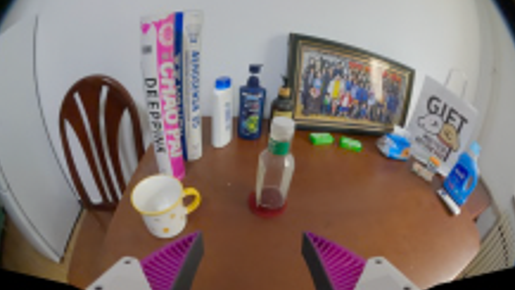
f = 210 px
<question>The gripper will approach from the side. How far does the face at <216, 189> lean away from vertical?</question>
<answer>~90 degrees.</answer>
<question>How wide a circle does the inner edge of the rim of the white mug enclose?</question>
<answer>~8.9 centimetres.</answer>
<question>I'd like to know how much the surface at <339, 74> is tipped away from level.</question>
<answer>~80 degrees.</answer>
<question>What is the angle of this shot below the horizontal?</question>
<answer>~33 degrees.</answer>
